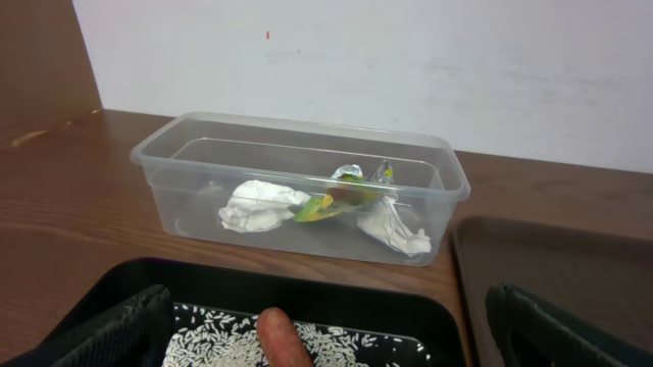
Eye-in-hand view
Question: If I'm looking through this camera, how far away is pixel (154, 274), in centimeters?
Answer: It's about 27.7 centimeters away.

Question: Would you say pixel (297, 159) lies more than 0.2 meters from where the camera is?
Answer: yes

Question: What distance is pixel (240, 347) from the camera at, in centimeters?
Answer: 25.3 centimeters.

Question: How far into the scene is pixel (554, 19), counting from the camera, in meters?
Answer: That's 0.488 meters.

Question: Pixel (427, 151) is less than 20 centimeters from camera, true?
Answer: no

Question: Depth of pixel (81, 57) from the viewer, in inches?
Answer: Estimated at 24.3 inches.

